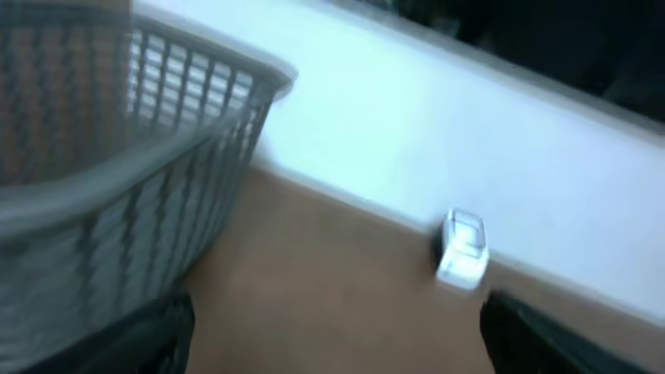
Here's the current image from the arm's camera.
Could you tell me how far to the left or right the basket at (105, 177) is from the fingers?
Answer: For the fingers to line up with the basket at (105, 177), the hand should shift 11.7 cm left.
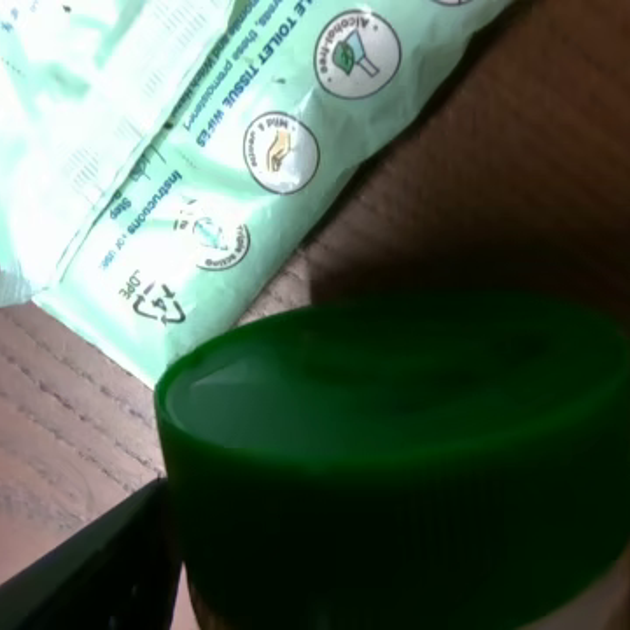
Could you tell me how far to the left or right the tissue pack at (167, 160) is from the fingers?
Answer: For the fingers to line up with the tissue pack at (167, 160), the hand should shift 3.6 cm left.
